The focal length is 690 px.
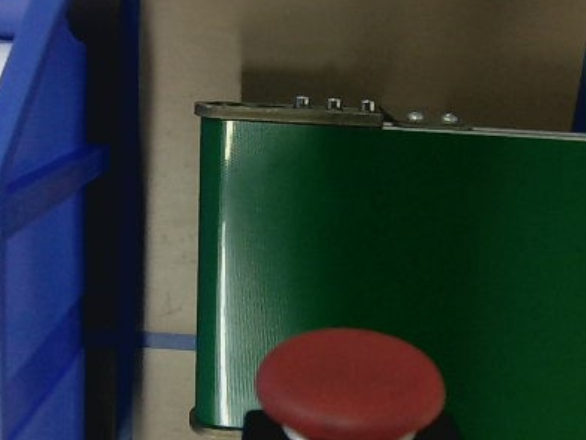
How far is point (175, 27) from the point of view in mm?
341

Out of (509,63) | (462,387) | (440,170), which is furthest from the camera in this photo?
(509,63)

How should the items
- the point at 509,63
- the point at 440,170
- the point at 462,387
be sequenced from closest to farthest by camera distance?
the point at 440,170 < the point at 462,387 < the point at 509,63

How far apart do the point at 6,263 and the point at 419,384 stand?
18.5cm

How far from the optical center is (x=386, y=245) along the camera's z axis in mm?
297

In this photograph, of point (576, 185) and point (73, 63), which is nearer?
point (576, 185)

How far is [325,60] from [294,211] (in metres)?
0.092

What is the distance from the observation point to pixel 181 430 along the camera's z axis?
402 millimetres

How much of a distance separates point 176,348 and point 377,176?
0.167 meters

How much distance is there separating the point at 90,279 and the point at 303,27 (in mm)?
176

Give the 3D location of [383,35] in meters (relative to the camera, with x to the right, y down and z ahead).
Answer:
(0.045, -0.091, 0.339)

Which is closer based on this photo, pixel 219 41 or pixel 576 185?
pixel 576 185

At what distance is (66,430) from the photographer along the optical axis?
1.216 ft

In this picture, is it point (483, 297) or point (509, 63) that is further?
point (509, 63)

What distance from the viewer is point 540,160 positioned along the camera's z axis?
28.5 cm

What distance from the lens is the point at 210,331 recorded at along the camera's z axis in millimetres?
309

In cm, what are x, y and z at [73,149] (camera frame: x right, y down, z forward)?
(-10.6, -3.4, 33.7)

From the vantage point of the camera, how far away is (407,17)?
0.336 m

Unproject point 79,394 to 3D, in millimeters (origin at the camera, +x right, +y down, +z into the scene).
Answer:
(-118, 97, 389)

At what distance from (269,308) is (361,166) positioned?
7.5 centimetres

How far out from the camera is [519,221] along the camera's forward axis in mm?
294

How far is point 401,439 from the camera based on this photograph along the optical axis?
0.132 m

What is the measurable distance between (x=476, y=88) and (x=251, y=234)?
140 millimetres
